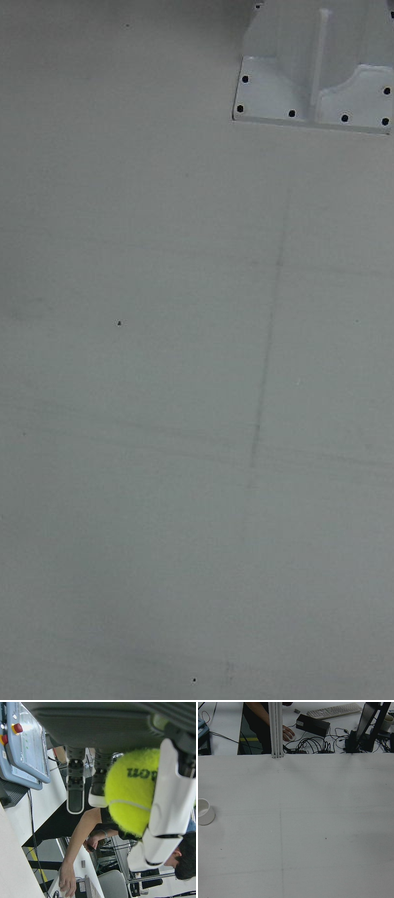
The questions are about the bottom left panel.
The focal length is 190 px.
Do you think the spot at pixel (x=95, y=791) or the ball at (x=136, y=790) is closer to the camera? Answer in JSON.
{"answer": "ball at (x=136, y=790)"}
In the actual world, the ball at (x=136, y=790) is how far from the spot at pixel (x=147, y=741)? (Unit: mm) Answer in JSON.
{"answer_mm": 26}
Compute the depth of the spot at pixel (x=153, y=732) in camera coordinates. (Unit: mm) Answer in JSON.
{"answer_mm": 87}
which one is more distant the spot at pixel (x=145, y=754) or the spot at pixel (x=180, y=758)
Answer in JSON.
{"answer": "spot at pixel (x=145, y=754)"}
